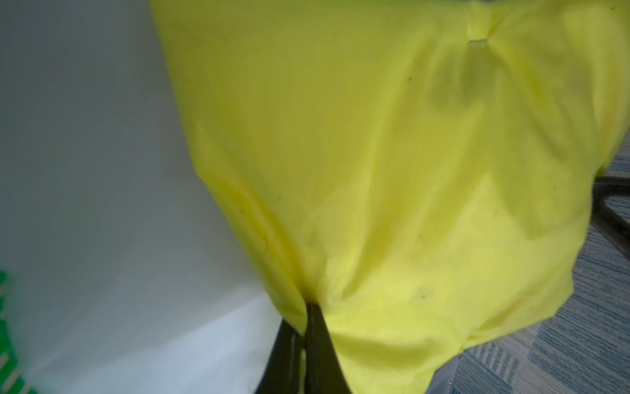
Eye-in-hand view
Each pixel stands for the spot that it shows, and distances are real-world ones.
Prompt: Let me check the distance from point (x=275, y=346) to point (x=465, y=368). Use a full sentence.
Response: In the real scene, point (x=275, y=346) and point (x=465, y=368) are separated by 768 mm, point to point.

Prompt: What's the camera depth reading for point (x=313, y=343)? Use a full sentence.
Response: Measured from the camera, point (x=313, y=343) is 72 mm away.

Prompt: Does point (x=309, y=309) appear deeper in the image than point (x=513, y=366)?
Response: no

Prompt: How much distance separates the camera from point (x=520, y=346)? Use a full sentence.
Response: The camera sees point (x=520, y=346) at a depth of 479 mm.

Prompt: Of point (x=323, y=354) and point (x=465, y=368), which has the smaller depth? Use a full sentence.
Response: Comparing point (x=323, y=354) with point (x=465, y=368), the nearer to the camera is point (x=323, y=354).

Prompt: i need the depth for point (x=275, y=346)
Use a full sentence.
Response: Point (x=275, y=346) sits 70 mm from the camera.

